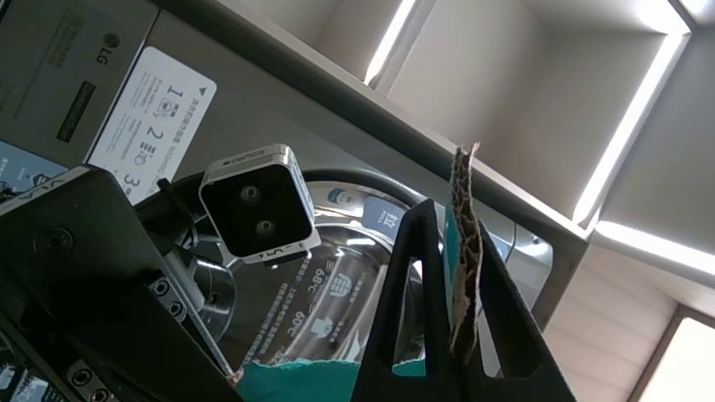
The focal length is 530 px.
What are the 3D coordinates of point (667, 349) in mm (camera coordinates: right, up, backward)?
(790, -375, -1267)

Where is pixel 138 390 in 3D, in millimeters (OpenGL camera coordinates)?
(-62, -54, -150)

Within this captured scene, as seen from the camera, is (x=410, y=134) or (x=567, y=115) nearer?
(x=410, y=134)

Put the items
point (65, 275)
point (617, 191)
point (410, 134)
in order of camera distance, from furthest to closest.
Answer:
1. point (617, 191)
2. point (410, 134)
3. point (65, 275)

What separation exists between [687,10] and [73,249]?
120.7 centimetres

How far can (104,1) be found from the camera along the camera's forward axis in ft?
2.069

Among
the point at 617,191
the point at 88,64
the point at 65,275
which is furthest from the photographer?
the point at 617,191

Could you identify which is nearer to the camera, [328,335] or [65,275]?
[65,275]

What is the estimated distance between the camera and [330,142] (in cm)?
79.5

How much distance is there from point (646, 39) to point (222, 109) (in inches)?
37.03

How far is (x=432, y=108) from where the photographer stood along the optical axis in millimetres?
1292

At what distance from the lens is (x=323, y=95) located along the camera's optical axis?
0.764 metres

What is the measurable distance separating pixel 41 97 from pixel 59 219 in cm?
54.3

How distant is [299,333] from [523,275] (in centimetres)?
45.8

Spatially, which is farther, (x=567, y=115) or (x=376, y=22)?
(x=567, y=115)

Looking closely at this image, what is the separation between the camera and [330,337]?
3.024ft

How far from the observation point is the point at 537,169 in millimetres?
1252

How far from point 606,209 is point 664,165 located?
0.456 feet

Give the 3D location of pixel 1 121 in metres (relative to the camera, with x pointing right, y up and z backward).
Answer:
(-0.388, 0.086, -0.612)

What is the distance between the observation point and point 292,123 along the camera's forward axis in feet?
2.499

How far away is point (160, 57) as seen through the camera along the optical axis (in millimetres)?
668

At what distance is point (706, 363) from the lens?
1.180m

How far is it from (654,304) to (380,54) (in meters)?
0.919
